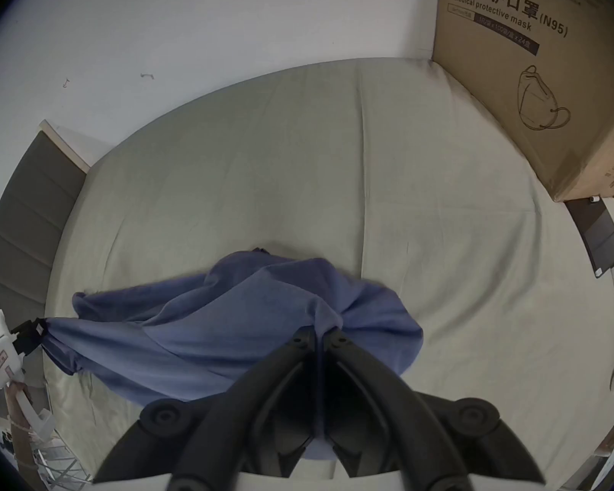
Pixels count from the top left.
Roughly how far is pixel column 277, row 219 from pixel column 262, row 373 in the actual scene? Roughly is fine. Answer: 23 cm or so.
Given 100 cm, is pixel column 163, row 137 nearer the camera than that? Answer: yep
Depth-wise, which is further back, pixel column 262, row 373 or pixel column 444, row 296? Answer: It's pixel column 444, row 296.
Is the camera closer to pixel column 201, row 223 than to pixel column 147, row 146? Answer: yep
